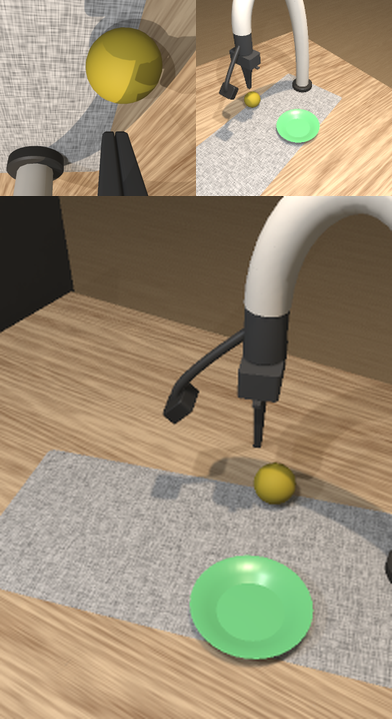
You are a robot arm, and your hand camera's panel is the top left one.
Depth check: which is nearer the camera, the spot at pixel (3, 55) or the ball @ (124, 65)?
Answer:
It looks like the ball @ (124, 65) is nearer.
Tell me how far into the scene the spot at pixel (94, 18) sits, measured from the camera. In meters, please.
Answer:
0.206 m or so.
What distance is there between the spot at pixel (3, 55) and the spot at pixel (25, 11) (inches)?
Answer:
It's about 2.1 in.
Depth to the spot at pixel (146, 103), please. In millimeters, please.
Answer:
Estimated at 297 mm.
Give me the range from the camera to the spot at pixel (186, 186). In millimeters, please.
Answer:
Around 503 mm.
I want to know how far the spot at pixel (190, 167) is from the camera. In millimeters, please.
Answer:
439 mm.
